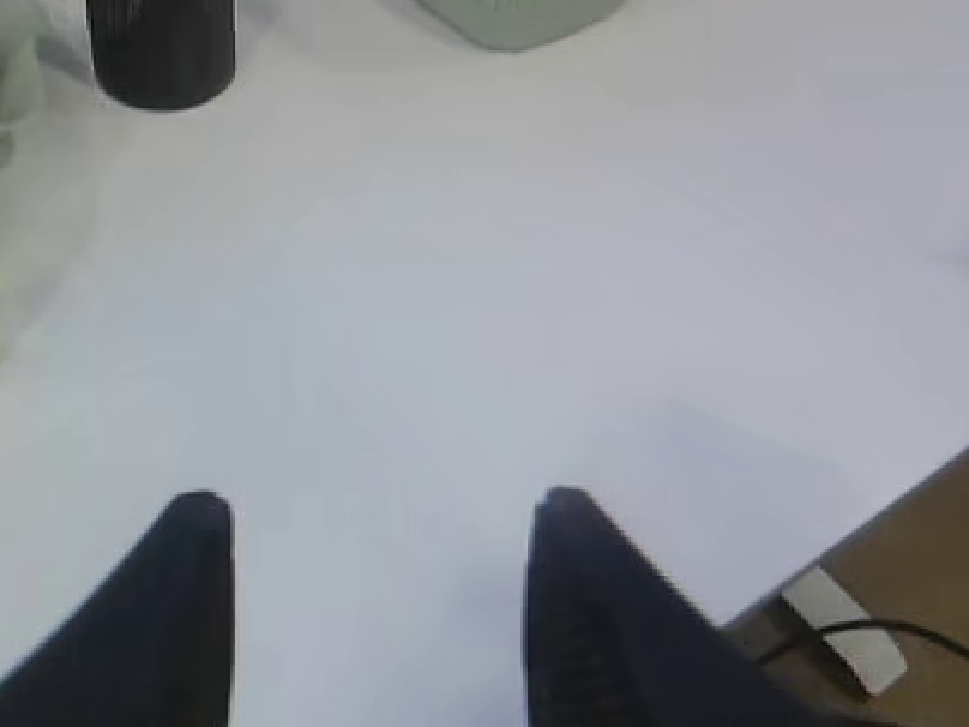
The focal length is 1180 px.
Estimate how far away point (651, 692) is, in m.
0.082
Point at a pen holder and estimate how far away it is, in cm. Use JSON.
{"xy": [159, 5], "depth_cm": 60.1}
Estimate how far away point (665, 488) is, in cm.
51.0
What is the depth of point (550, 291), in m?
0.581
